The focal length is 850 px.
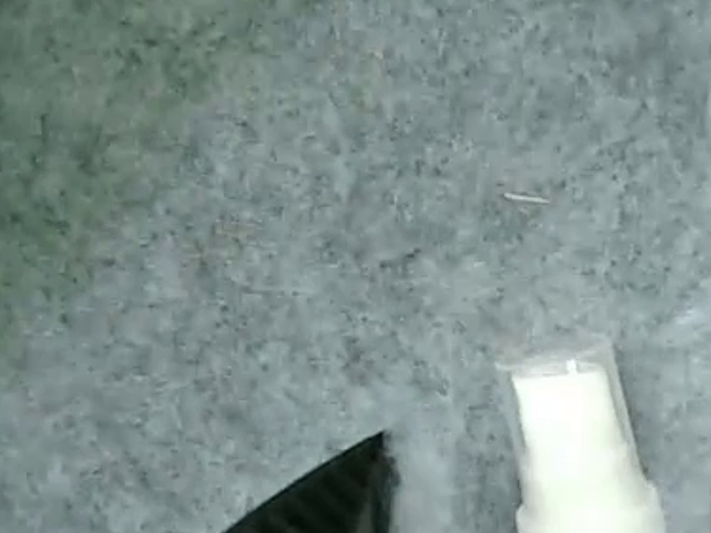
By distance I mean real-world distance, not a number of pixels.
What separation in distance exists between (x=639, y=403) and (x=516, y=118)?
0.05m

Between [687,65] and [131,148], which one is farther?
[131,148]

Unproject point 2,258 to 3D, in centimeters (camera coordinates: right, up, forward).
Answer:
(-6.2, 0.1, 16.0)

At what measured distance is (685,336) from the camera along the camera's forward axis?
0.414 feet

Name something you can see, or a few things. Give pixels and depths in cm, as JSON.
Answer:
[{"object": "grey carpet", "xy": [211, 158], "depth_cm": 14.4}]

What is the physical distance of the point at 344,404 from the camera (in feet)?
0.48

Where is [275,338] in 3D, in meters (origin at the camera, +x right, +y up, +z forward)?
(-0.013, -0.012, 0.147)

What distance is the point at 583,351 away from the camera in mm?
130

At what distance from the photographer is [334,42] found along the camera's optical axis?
13.5 centimetres

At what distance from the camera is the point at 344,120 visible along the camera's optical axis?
0.448 ft

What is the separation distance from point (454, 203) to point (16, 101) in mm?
77

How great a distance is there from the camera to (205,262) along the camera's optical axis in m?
0.15

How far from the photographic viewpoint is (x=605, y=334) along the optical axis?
0.13 meters

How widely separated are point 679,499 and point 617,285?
0.04 meters

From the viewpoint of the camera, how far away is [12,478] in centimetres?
16.9

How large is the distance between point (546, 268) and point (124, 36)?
0.253ft

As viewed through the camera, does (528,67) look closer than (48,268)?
Yes
